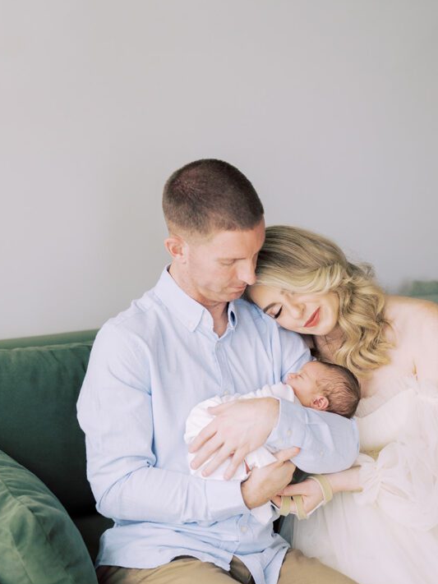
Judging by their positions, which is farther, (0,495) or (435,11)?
(435,11)

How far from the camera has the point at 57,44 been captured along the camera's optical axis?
264 centimetres

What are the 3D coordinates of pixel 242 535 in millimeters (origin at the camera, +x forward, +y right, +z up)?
(1940, 52, -533)

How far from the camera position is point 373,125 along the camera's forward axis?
11.2 feet

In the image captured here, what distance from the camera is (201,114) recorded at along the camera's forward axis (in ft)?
9.69

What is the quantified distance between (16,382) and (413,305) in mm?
1042

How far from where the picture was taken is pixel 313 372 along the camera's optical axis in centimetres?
211

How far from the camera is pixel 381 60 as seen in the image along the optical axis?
11.2ft

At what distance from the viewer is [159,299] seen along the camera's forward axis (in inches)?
81.4

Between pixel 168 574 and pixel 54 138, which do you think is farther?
pixel 54 138

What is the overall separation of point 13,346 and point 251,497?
96 centimetres

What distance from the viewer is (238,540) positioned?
1.94 meters

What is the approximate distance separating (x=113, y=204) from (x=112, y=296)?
0.97 feet

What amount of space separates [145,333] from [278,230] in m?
0.48

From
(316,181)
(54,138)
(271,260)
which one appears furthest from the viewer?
(316,181)

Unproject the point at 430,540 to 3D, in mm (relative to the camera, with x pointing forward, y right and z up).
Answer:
(1997, 476, -559)

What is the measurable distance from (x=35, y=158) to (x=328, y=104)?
1.16 metres

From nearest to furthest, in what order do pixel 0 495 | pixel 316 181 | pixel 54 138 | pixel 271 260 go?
1. pixel 0 495
2. pixel 271 260
3. pixel 54 138
4. pixel 316 181

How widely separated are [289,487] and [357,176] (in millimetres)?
1713

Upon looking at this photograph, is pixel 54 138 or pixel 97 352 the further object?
pixel 54 138

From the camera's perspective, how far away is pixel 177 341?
202 centimetres

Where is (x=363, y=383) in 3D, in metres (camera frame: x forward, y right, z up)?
(2.27, 0.37, -0.23)

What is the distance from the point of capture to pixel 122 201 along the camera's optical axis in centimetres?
283
